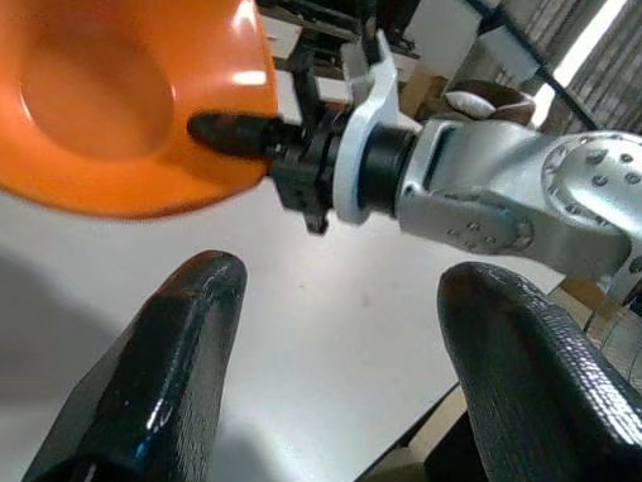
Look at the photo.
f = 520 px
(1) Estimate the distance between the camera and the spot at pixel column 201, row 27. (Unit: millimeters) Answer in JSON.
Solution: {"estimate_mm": 308}
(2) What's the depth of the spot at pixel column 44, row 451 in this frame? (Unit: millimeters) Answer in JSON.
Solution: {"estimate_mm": 60}
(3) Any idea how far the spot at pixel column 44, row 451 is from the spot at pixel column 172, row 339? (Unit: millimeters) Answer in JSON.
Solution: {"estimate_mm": 20}
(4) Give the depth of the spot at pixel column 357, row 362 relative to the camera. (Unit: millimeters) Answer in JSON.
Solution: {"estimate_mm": 377}
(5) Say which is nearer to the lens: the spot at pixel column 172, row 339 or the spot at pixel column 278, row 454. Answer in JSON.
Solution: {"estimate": "spot at pixel column 172, row 339"}
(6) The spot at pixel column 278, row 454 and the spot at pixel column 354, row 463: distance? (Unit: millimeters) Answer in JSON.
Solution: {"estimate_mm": 48}
